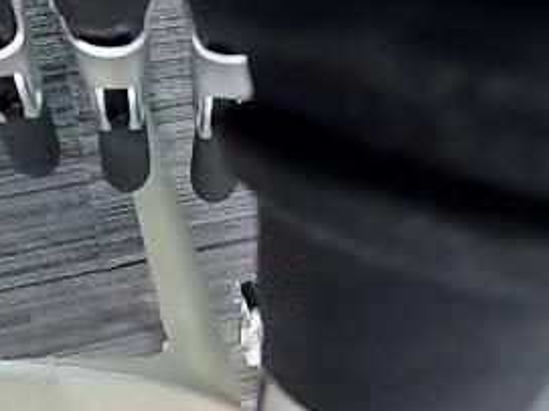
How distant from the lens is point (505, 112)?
0.161 feet

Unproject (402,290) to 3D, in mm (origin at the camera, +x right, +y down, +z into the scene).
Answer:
(11, 8, 57)

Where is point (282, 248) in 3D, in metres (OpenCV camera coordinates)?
(0.001, 0.005, 0.066)

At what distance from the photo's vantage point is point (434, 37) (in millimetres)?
48

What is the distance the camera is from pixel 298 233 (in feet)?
0.20

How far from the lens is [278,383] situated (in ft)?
0.24

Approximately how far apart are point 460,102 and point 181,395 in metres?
0.17

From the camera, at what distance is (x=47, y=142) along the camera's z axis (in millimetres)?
168

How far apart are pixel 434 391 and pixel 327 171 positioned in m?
0.03

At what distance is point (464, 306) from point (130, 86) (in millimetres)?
125

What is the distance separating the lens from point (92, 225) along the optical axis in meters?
0.59

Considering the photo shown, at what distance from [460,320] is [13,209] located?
22.15 inches

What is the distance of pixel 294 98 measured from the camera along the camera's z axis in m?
0.06

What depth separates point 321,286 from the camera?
0.06m

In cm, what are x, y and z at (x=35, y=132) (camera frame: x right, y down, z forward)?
(-6.2, -1.9, 15.7)

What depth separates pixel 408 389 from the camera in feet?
0.21

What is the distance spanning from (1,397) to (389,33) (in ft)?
0.56
